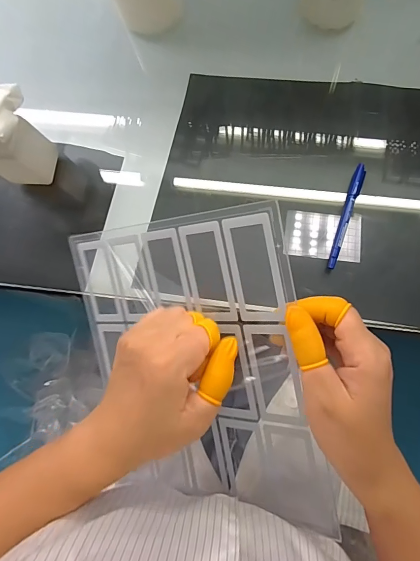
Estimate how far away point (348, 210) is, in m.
0.418
